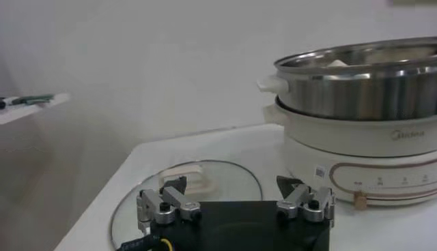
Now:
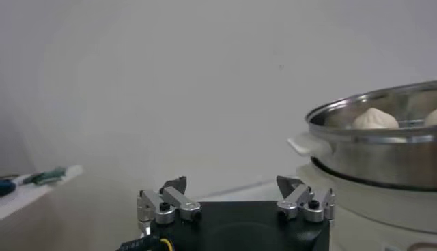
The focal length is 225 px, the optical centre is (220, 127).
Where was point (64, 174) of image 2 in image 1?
[52, 98]
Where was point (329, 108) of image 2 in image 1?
[298, 58]
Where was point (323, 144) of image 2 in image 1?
[283, 83]
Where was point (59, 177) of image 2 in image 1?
[47, 100]
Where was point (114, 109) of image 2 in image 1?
[99, 43]
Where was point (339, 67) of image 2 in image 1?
[321, 22]
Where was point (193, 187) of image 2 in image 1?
[174, 125]
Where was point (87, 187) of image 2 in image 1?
[73, 118]
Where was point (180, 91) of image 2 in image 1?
[166, 30]
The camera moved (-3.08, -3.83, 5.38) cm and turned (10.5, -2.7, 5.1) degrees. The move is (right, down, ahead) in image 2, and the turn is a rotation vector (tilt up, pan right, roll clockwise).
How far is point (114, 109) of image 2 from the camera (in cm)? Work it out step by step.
In image 1: (99, 43)
Lens distortion: small
With the camera's turn undone = (99, 43) rotated by (-10.5, 2.7, -5.1) degrees = (113, 98)
Parallax in y = 98 - 109 = -11 px
Pixels from centre = 98 - 127 = -29 px
Depth = (focal length * move down - pixels from centre * move ahead) / parallax = (225 * (-3.83) - (-29) * 5.38) / (-11) = (-861.75 - (-156.02)) / (-11) = -705.73 / (-11) = 64.2 cm
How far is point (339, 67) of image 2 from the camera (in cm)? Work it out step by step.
In image 1: (321, 22)
Lens distortion: small
With the camera's turn undone = (321, 22) rotated by (-10.5, 2.7, -5.1) degrees = (319, 59)
Parallax in x = 319 - 339 = -20 px
Pixels from centre = 319 - 220 = 99 px
Depth = (focal length * move right - pixels from centre * move ahead) / parallax = (225 * (-3.08) - 99 * 5.38) / (-20) = (-693 - 532.62) / (-20) = -1225.62 / (-20) = 61.3 cm
